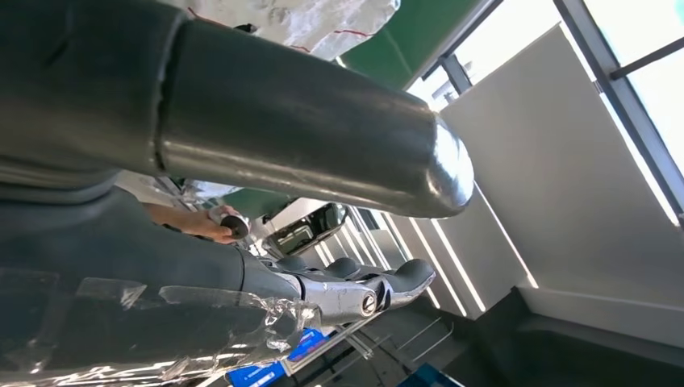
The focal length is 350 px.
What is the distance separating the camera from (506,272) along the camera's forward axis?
94.69 inches

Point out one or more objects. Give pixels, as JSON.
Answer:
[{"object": "white parcel", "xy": [307, 21]}, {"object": "green belt", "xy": [403, 41]}]

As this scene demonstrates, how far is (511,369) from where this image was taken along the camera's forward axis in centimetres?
237.4

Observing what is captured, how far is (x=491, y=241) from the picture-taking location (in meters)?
2.404

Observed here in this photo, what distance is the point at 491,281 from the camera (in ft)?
7.878

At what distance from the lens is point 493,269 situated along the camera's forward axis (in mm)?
2403

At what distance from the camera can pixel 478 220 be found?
2403mm

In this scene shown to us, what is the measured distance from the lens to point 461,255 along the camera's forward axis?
2.397 m
